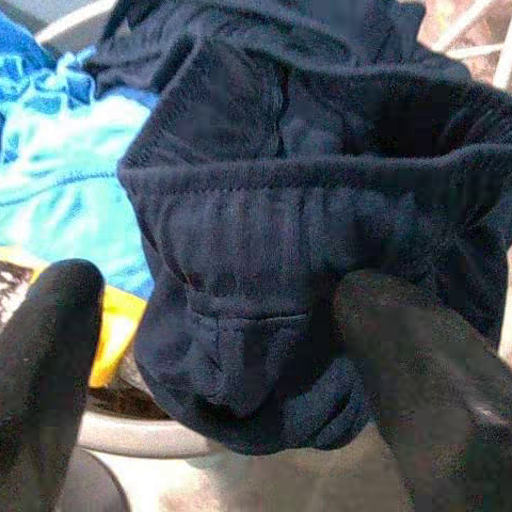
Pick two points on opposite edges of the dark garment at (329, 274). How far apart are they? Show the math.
Physical size ≈ 15.0 cm
Endpoints: (311, 31), (342, 444)
Size in pixels = √((342 − 311)² + (444 − 31)²) = 414 px
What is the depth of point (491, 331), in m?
0.166
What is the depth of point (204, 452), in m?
0.169
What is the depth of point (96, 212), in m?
0.197
